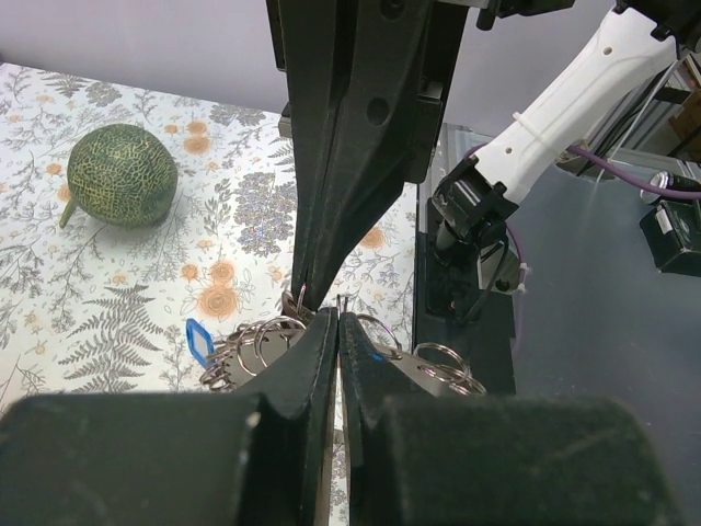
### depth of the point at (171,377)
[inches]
18 inches

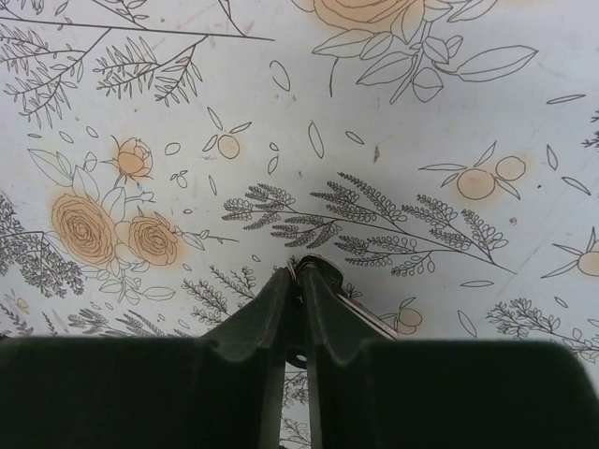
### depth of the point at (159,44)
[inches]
5 inches

